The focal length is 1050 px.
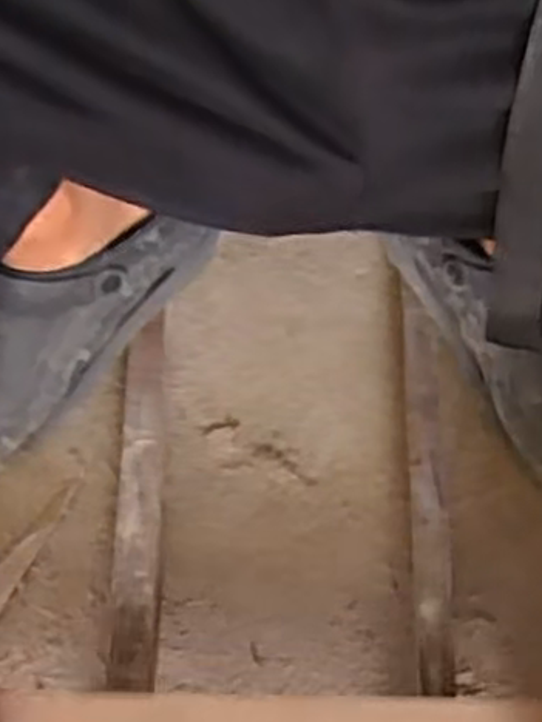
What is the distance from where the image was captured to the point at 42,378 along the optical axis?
66.9cm

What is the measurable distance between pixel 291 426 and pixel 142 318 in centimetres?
11.9

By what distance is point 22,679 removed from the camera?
621 mm

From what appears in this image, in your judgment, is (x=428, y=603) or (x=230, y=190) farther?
(x=428, y=603)

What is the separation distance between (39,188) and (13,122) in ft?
0.423

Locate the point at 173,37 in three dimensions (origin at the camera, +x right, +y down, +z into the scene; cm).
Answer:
(-3.7, -12.3, 43.8)

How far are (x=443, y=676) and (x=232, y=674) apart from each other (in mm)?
130

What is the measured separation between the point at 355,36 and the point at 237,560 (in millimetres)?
336

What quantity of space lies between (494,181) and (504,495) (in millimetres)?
282

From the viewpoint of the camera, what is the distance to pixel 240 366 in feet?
2.415

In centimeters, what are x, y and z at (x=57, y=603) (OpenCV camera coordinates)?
(-13.2, 15.0, 64.3)

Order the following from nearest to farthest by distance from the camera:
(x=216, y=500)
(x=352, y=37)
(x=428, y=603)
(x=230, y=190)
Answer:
(x=352, y=37) < (x=230, y=190) < (x=428, y=603) < (x=216, y=500)

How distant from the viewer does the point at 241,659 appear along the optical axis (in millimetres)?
615

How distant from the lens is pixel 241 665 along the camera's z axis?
613 mm

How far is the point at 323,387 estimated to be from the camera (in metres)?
0.723

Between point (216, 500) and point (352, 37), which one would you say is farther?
point (216, 500)

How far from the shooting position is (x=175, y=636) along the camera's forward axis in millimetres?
629

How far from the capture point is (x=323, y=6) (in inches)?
16.62

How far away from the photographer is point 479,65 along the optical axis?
41.7 cm

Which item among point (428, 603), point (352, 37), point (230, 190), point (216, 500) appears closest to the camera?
point (352, 37)

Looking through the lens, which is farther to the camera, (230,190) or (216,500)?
(216,500)

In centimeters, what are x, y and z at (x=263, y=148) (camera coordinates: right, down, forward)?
(-0.3, -8.8, 47.1)

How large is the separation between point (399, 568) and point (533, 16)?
1.140 feet
